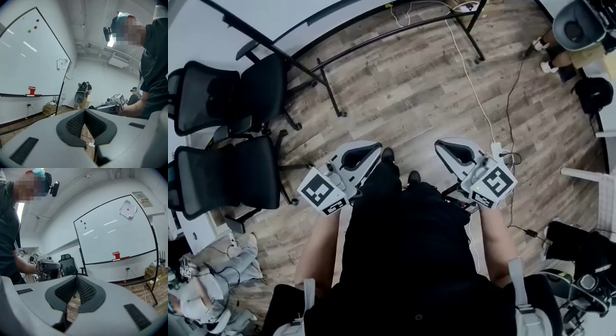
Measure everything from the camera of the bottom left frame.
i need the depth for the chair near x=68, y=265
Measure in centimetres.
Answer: approximately 144.0 centimetres
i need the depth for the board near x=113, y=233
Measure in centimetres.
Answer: approximately 63.3 centimetres
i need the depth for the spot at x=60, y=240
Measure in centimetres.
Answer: approximately 168.7 centimetres
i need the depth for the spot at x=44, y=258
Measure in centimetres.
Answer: approximately 22.5 centimetres
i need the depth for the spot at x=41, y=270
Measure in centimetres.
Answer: approximately 19.2 centimetres
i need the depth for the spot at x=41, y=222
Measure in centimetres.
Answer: approximately 178.2 centimetres
